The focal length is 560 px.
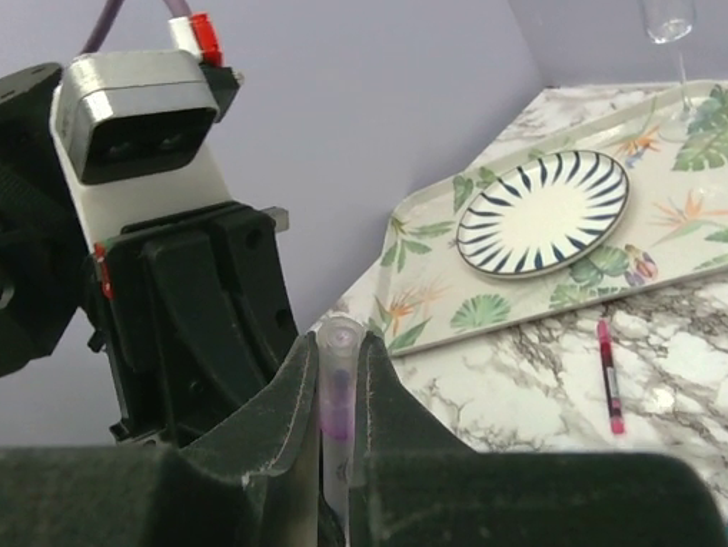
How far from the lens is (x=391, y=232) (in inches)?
32.24

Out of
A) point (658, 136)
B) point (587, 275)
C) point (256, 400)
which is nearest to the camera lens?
point (256, 400)

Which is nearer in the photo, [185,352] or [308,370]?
[308,370]

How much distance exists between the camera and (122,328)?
19.7 cm

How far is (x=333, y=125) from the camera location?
762 millimetres

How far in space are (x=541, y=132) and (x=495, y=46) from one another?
0.529 feet

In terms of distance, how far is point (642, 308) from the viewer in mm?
511

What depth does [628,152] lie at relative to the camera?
66.2 cm

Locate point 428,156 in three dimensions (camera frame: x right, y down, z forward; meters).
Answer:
(0.097, -0.176, 0.850)

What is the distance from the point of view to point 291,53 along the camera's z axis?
0.71m

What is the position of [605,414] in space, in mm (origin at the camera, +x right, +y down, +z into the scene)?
(200, 117, 462)

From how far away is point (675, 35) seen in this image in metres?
0.57

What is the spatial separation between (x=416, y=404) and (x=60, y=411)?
727 millimetres

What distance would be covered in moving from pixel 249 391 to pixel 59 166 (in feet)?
0.42

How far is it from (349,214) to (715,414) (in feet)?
1.72

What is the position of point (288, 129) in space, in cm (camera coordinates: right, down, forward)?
(-9.9, -18.7, 73.4)

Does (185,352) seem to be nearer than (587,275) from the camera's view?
Yes

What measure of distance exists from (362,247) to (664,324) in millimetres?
445

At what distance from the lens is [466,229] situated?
0.71 metres

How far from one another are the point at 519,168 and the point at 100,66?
2.103 feet

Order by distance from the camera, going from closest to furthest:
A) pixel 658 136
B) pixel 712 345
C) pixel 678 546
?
pixel 678 546 → pixel 712 345 → pixel 658 136

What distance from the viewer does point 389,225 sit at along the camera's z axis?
83.1 cm

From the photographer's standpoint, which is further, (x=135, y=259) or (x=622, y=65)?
(x=622, y=65)
